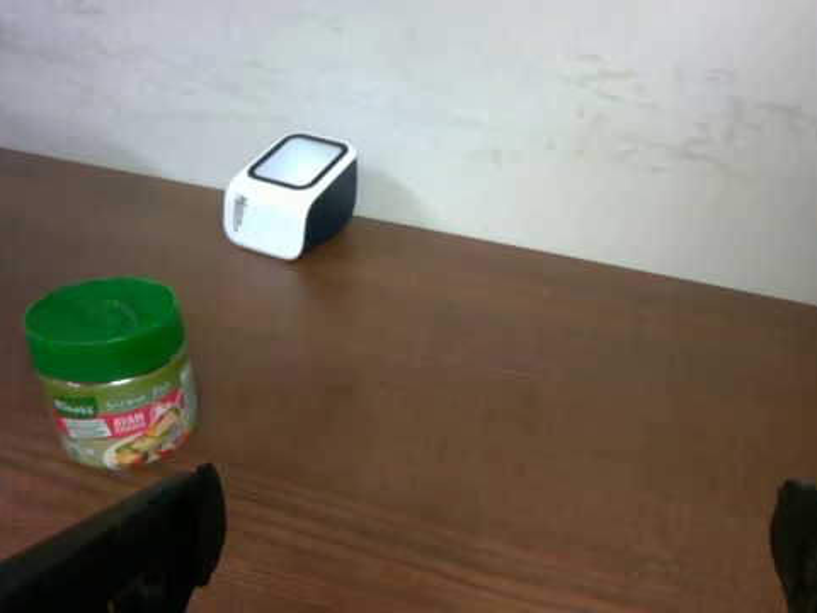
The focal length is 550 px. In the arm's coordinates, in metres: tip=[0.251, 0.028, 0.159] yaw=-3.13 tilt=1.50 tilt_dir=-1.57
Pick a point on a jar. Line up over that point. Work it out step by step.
Jar: pixel (104, 322)
Going straight down, the gripper lands: below the image
Gap right in the image ≈ -0.177 m
Gap up in the image ≈ 0.163 m
Image right, in the arm's axes = (cos(yaw), sin(yaw)) = (cos(-3.13), sin(-3.13)) = (-1.000, -0.012)
Image up, in the arm's axes = (-sin(yaw), cos(yaw)) = (0.012, -1.000)
Move = gap right × image right + gap up × image up = -0.177 × (-1.000, -0.012) + 0.163 × (0.012, -1.000) = (0.179, -0.161) m
Target = tip + move = (0.251, 0.028) + (0.179, -0.161) = (0.430, -0.133) m
Length of the move = √(0.179² + (-0.161)²) = 0.241 m
Lined up before moving (within 0.02 m)? 0.241 ≥ 0.02, so no
